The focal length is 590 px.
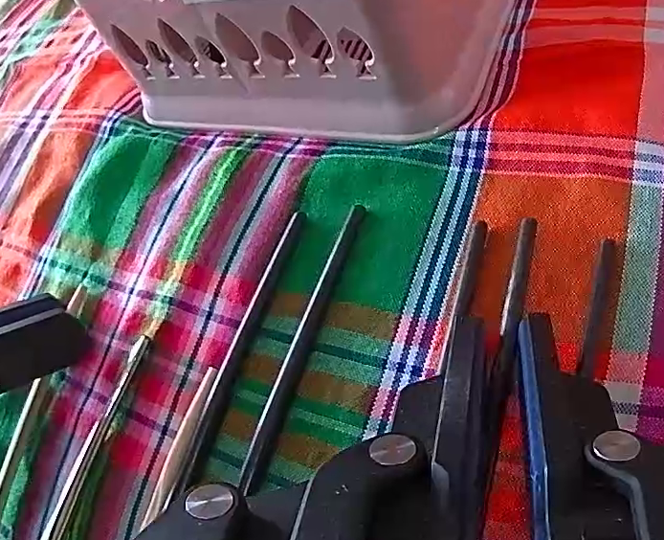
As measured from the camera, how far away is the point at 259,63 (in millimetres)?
180

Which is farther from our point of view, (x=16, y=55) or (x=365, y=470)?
(x=16, y=55)

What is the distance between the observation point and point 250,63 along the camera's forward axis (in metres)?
0.184

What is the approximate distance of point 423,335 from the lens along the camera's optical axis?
0.143m

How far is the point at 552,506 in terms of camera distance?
6.8cm

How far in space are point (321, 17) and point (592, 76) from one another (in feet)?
0.273

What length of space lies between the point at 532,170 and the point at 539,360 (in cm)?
7.0

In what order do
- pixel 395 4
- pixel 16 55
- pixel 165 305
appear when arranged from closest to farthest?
pixel 395 4, pixel 165 305, pixel 16 55

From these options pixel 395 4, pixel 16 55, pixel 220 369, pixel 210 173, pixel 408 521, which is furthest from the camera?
pixel 16 55

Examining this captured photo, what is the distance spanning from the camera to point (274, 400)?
148 mm

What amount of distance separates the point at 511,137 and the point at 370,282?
58mm

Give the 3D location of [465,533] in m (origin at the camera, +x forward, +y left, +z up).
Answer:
(0.068, -0.015, -0.033)

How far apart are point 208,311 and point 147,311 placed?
0.024 meters

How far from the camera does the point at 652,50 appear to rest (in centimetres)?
15.4

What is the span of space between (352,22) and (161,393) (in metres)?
0.117

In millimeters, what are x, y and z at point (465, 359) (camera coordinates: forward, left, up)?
(102, -23, -16)

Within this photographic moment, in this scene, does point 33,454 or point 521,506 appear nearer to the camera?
point 521,506

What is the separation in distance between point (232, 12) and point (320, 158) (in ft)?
0.175

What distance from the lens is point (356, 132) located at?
18.4 centimetres

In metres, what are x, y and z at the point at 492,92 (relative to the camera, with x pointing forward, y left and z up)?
(0.171, -0.048, 0.055)

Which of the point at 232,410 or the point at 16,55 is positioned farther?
the point at 16,55

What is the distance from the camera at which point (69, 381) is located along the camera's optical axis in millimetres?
186

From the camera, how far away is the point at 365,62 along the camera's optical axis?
162 millimetres
